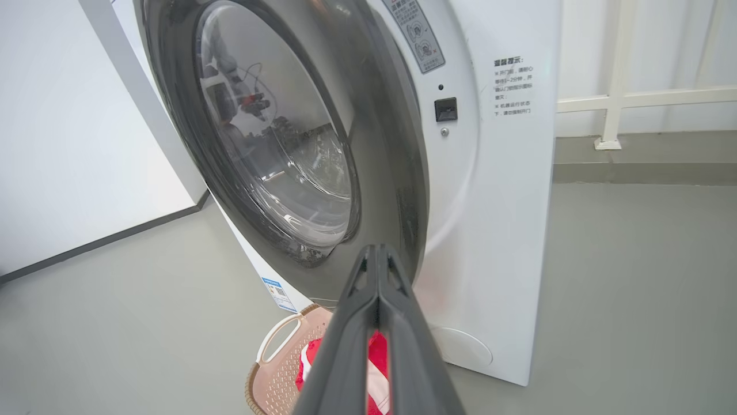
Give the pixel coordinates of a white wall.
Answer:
[57, 143]

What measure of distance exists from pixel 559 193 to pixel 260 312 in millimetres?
1072

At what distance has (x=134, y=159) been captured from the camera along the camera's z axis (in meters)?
1.671

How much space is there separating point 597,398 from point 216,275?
3.805 ft

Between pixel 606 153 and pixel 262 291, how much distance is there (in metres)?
1.286

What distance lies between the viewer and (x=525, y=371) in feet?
1.490

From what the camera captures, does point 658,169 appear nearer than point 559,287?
No

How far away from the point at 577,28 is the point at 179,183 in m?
2.172

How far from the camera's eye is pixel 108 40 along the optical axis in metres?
1.321

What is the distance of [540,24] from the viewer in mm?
214

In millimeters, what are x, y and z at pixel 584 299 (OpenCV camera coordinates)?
(481, 150, 617)

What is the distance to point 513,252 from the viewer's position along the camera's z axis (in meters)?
0.339

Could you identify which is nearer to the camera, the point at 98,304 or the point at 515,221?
the point at 515,221

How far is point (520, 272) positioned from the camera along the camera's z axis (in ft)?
1.151

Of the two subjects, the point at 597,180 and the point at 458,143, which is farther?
the point at 597,180

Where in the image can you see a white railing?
(633,98)

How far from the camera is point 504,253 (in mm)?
345

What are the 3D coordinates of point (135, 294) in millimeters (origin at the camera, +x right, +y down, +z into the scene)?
(-937, 251, 1116)

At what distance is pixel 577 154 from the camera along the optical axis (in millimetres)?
1023
